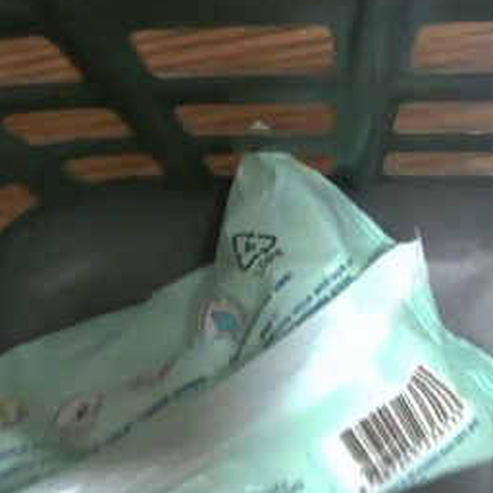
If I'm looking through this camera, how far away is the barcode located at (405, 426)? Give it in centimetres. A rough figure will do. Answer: ~12 cm.
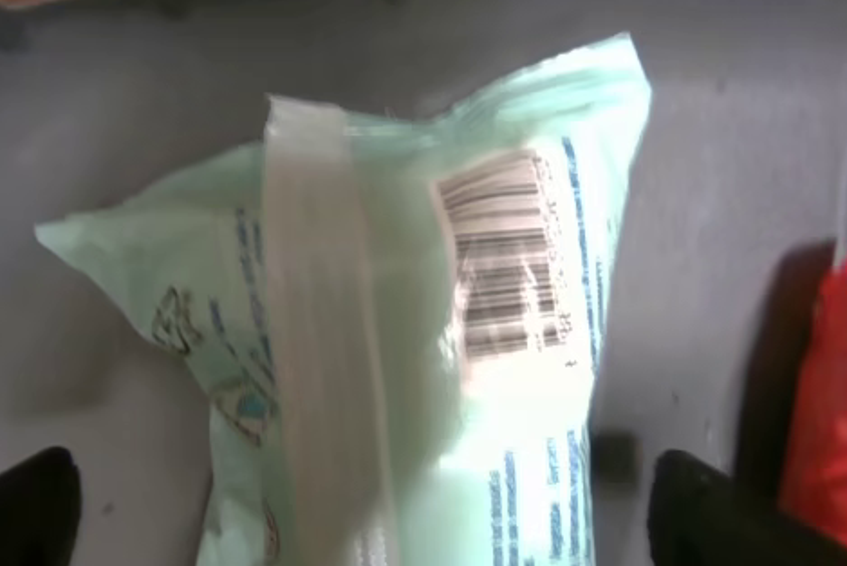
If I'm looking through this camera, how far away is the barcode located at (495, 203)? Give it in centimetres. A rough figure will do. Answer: ~7 cm.
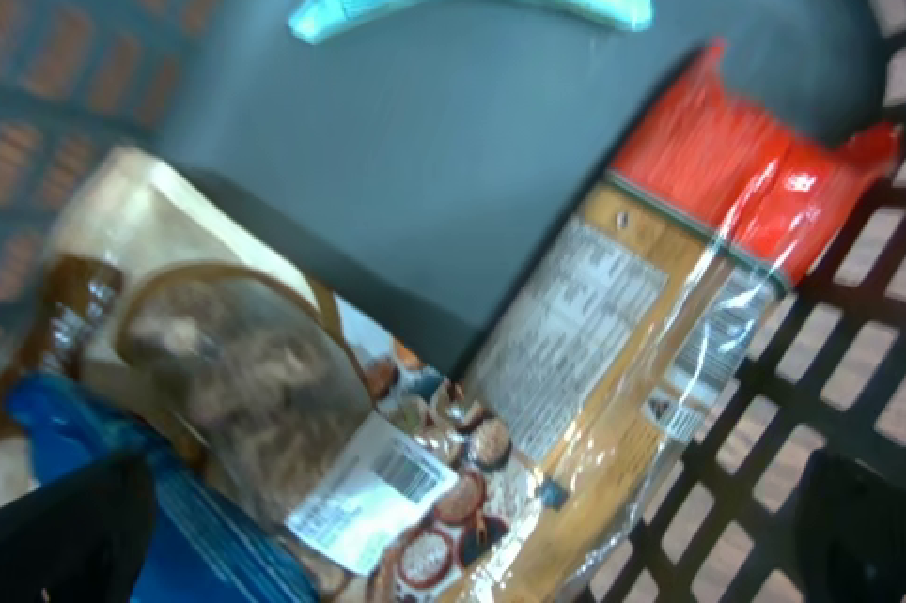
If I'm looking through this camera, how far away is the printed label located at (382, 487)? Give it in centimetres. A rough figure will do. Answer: ~21 cm.
